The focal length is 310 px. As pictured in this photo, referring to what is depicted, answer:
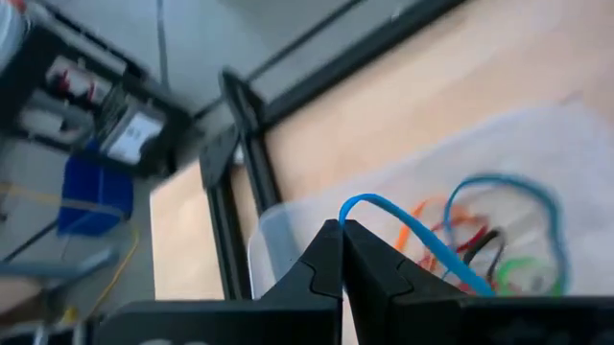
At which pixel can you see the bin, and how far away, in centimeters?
(288, 225), 29.6 centimeters

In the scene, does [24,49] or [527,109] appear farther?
[24,49]

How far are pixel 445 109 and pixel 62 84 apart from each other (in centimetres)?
203.3

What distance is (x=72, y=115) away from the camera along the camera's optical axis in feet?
6.035

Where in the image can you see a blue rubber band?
(429, 241)

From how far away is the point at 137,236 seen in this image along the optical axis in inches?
62.90

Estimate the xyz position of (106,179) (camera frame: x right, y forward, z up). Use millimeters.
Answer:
(-1096, 1659, -20)

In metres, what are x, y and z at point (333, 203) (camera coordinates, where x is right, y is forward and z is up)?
(0.022, 0.284, -0.025)

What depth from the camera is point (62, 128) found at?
2073 mm

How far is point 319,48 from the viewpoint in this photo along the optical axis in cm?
148.8

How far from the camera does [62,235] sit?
166.2 centimetres

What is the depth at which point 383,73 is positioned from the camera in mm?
304

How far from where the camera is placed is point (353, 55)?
0.311 m

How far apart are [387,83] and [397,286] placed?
26.8 centimetres

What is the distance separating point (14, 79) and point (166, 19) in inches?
61.28

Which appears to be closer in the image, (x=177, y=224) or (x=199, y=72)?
(x=177, y=224)

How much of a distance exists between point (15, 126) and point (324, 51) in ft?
4.125

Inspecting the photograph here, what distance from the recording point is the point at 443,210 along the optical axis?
23.7cm

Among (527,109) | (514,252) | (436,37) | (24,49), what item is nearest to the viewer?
(514,252)
